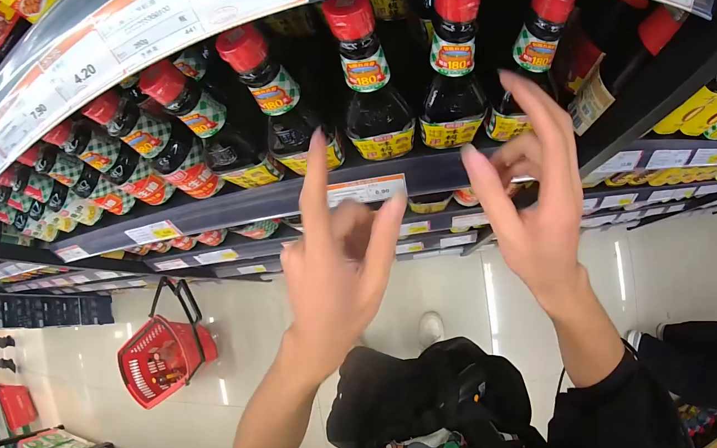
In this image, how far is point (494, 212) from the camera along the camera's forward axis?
0.225 meters

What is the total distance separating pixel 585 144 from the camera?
0.302 metres

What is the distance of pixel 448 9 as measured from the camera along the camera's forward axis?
0.189 metres

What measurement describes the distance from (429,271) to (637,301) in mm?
1117

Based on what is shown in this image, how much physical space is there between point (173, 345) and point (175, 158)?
4.595 ft

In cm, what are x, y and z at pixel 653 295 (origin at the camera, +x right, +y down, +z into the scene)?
(156.4, 34.7, 126.6)

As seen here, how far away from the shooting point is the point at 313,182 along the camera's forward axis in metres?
0.223

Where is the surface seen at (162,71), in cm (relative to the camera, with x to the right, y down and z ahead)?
(-13.8, -11.1, 19.5)

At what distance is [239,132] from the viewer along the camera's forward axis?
29.7cm

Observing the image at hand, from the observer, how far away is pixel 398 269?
1337 mm

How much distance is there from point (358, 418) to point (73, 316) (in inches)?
64.81

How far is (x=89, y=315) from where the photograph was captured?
1.340 meters

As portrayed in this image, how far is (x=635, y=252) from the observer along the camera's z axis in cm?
195.2

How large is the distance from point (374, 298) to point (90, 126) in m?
0.335

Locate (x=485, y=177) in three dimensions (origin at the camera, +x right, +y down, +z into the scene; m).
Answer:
(0.088, -0.033, 0.222)

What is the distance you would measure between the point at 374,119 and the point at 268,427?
0.318 m

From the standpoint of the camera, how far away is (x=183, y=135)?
1.025ft
